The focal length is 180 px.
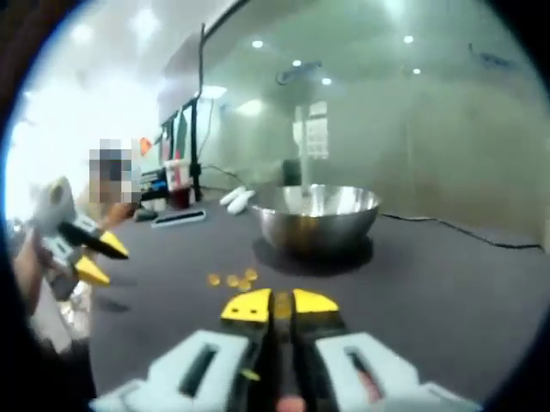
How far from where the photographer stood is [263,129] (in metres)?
0.807

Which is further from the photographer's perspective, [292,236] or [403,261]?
[403,261]

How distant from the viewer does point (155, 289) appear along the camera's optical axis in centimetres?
18.2

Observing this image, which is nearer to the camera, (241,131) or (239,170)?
(241,131)

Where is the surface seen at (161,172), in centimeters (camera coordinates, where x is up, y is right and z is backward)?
(15.3, -52.7, -65.1)

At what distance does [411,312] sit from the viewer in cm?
13.0

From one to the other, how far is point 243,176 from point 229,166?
5.98 inches

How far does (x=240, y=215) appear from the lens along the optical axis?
50.0 centimetres

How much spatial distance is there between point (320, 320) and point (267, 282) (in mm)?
154

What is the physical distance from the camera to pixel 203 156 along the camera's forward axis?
1.309 meters

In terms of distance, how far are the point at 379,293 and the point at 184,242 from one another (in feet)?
1.166

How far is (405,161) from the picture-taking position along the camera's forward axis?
0.423 meters

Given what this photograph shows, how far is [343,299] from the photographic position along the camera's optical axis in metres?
0.175

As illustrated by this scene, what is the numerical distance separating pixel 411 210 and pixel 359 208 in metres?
0.301

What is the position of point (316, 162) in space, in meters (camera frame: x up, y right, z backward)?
(0.174, 0.131, -0.668)

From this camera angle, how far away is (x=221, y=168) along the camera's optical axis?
1.154 meters

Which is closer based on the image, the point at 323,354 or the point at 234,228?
the point at 323,354
